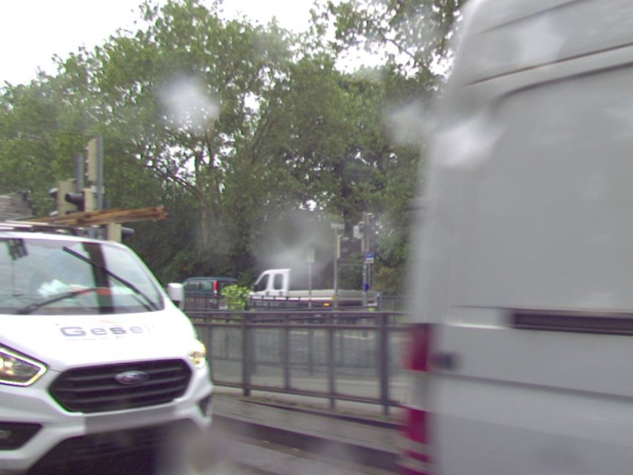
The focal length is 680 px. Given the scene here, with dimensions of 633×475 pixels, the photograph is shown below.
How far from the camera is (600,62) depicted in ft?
6.41

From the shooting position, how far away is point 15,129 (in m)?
52.4

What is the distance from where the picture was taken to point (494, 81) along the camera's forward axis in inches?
85.1

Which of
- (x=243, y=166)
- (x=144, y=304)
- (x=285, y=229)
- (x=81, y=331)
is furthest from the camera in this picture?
(x=243, y=166)

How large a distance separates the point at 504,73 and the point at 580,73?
0.24 meters

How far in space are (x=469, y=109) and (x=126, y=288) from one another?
431 cm

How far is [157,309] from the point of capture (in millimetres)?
5765

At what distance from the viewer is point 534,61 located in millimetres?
2072

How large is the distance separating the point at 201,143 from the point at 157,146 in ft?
25.2

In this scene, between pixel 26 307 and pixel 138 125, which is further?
pixel 138 125

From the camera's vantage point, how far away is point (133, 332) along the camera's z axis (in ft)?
17.2

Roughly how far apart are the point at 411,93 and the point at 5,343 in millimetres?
3541

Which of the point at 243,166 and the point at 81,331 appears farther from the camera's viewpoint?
the point at 243,166

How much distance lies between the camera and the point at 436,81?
7.75 feet

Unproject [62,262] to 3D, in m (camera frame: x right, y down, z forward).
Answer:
(-2.37, 0.24, 6.77)

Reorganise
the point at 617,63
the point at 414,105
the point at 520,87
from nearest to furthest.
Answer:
the point at 617,63 → the point at 520,87 → the point at 414,105

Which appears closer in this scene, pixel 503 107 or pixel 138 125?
pixel 503 107

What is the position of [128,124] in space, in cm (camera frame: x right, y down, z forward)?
(-1166, -687, 4497)

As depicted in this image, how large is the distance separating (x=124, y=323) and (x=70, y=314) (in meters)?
0.37

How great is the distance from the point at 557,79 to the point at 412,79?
56cm

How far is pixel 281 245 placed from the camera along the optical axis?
157ft

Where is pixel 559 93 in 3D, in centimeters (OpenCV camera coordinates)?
(76, -44, 206)

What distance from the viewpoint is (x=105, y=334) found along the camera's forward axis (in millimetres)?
5050
